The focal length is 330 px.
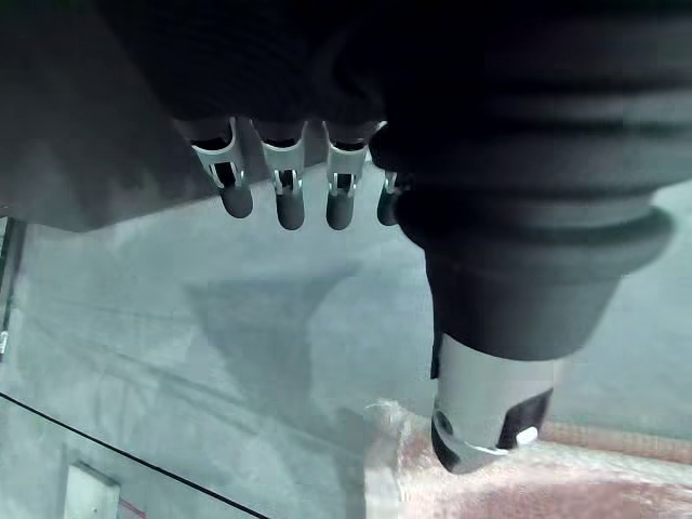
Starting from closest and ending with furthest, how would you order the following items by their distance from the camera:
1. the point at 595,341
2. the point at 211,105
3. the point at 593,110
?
the point at 593,110
the point at 211,105
the point at 595,341

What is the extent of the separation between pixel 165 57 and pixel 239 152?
0.071m

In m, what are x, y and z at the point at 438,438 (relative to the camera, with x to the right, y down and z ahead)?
(0.022, 0.044, 0.085)

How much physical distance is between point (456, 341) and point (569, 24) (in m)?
0.052

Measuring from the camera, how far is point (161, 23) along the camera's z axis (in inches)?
2.30

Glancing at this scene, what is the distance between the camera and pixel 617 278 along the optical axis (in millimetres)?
54

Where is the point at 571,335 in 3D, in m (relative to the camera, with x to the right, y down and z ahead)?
(0.039, 0.012, 0.060)

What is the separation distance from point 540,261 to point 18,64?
0.684 feet

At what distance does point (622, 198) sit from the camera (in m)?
0.049

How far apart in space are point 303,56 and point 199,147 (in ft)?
0.247

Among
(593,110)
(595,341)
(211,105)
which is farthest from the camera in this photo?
(595,341)

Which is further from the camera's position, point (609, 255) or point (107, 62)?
point (107, 62)

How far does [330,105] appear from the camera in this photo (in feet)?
0.232

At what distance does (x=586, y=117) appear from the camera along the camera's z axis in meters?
0.044

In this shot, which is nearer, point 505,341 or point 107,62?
point 505,341

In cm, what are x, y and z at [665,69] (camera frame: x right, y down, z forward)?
(3.8, -2.5, 4.0)

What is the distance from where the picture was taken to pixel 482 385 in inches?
2.63

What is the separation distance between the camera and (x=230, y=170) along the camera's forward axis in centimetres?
13.9

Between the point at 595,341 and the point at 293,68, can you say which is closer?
the point at 293,68

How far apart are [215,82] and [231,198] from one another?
90 millimetres

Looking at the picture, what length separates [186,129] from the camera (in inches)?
3.68

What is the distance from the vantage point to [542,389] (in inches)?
2.55

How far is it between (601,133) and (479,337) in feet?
0.124
